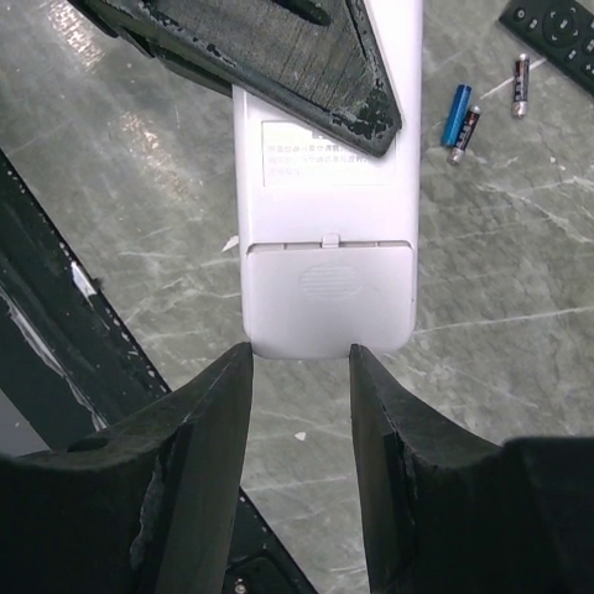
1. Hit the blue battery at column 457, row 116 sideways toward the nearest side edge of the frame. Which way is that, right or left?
Right
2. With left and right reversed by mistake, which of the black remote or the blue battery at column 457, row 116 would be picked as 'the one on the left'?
The black remote
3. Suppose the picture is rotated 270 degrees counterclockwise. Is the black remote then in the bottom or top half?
Bottom
